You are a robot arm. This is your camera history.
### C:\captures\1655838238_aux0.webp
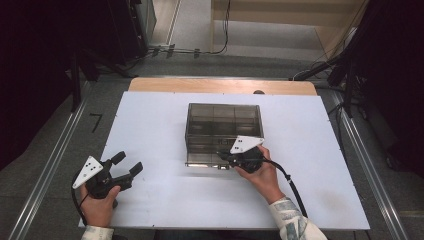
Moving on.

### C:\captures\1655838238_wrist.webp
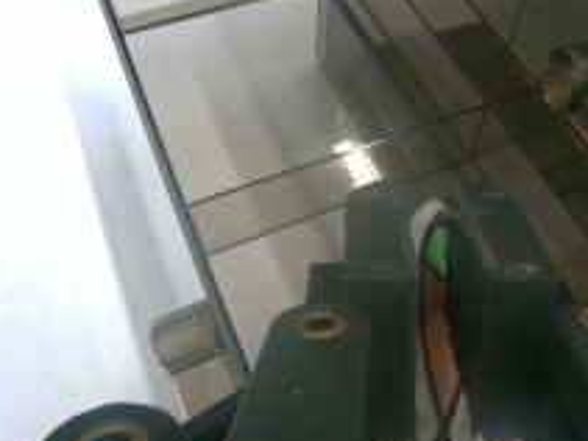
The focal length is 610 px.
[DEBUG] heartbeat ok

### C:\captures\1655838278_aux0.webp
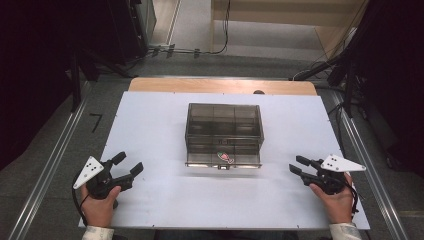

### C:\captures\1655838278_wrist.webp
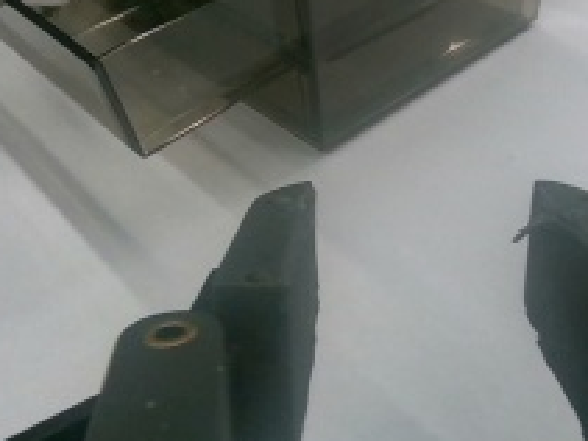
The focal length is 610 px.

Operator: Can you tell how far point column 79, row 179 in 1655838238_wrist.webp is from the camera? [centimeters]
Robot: 18.2 centimetres
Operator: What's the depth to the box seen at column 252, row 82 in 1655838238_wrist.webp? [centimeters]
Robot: 20.5 centimetres
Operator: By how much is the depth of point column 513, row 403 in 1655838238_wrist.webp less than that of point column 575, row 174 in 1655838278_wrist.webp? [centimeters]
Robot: 12.4 centimetres
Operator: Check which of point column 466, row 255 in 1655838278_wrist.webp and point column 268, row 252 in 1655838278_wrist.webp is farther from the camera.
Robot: point column 466, row 255 in 1655838278_wrist.webp
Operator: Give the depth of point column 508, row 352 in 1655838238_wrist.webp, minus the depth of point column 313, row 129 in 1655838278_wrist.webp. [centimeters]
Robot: -14.4 centimetres
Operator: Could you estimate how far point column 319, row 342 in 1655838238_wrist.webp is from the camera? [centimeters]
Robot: 6.9 centimetres
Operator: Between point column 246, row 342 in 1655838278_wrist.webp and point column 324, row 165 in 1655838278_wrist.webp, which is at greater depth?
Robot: point column 324, row 165 in 1655838278_wrist.webp
